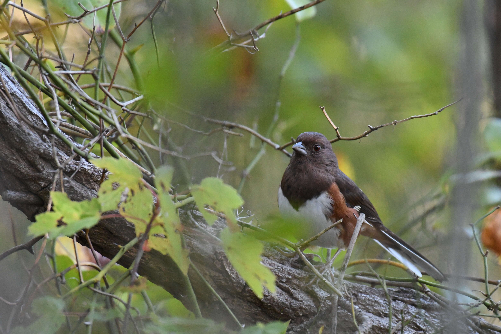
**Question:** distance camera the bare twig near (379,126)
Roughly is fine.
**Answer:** 0.41 meters

